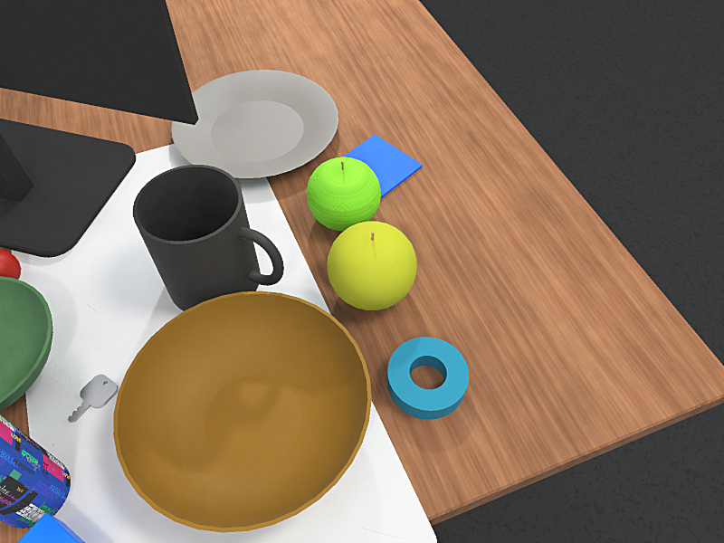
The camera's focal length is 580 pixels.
pixel (223,437) distance to camera: 477 mm
the key seen at (95,395) → the mug seen at (195,215) length: 185 mm
distance from camera to the plate seen at (258,123): 709 mm
farther from camera (the mug seen at (195,215) vs pixel (652,206)): pixel (652,206)
distance from the plate seen at (258,123) to pixel (652,206): 1299 mm
distance camera to the key seen at (95,395): 499 mm
depth of pixel (407,513): 446 mm
farther object (pixel (477,420) | pixel (610,259)): pixel (610,259)
